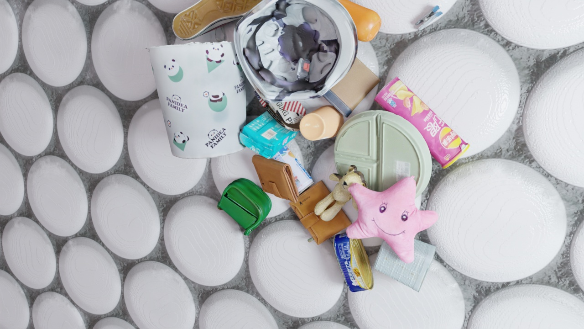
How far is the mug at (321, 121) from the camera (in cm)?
94.2
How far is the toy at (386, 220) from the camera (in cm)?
88.4
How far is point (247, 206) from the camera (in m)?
1.063
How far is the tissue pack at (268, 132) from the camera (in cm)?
99.1
